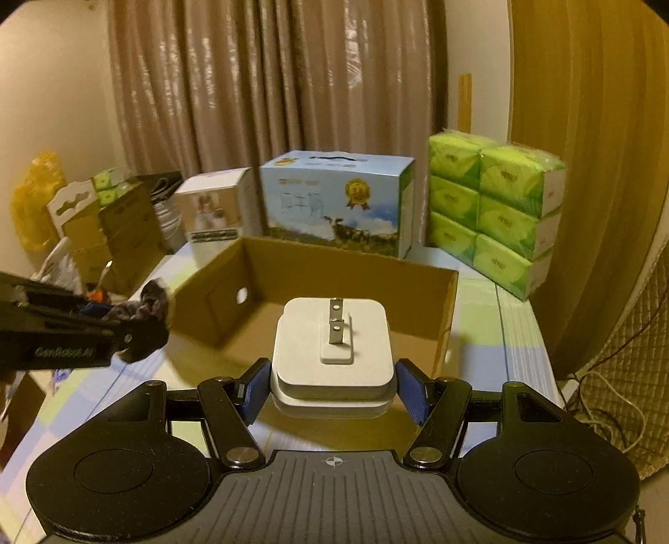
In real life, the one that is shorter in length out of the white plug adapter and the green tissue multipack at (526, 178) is the white plug adapter.
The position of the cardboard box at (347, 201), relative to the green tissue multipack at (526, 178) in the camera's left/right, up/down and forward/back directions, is 11 inches to the left, 1 inch down and 5 inches forward.
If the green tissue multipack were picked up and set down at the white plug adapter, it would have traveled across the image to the left.
